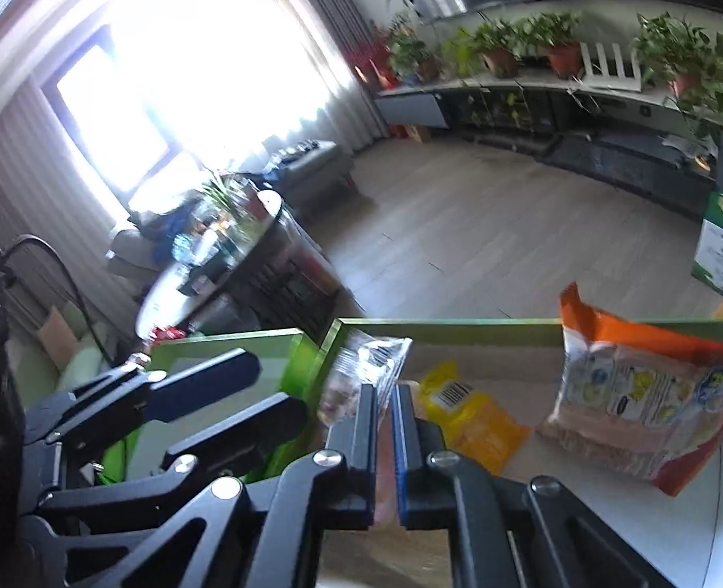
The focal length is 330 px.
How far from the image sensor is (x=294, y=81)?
1.946 m

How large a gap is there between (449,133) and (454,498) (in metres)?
2.060

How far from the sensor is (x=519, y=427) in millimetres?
170

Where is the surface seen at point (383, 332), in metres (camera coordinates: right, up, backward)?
(0.015, -0.026, -0.226)

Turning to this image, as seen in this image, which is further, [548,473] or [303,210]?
[303,210]

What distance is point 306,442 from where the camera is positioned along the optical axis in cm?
20.3

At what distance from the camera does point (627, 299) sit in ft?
2.147

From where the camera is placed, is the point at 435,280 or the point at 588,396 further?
the point at 435,280

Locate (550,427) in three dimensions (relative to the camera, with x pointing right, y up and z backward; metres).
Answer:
(0.109, -0.077, -0.155)

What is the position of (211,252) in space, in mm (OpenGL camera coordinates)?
(-453, 129, -905)

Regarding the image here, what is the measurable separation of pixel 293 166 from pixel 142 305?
154.8 centimetres

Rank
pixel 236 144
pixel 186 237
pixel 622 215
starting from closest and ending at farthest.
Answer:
pixel 622 215 → pixel 186 237 → pixel 236 144

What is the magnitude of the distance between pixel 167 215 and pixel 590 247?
1.817m

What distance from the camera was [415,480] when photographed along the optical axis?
0.265 feet

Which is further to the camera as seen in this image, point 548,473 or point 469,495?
point 548,473

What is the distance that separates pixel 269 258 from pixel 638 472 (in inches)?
38.70

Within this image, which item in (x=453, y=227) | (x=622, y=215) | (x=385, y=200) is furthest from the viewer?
(x=385, y=200)

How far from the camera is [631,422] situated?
104 mm

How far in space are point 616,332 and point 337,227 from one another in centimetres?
152.5

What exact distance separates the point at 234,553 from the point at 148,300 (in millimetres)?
1513

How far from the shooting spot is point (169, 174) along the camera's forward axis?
6.507ft

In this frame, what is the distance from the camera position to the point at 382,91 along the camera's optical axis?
181.9cm

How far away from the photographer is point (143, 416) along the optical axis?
0.419 feet
